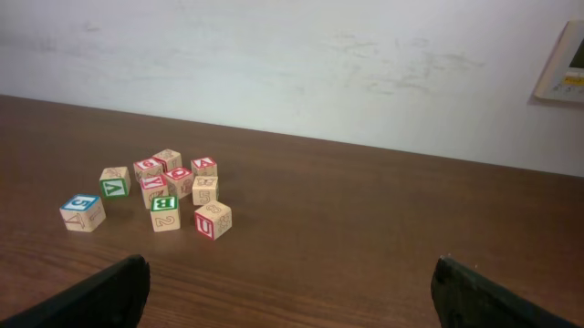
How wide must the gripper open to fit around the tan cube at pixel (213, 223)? It measures about 4.7 cm.
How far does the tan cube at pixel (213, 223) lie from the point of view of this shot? Somewhere near 33.8 cm.
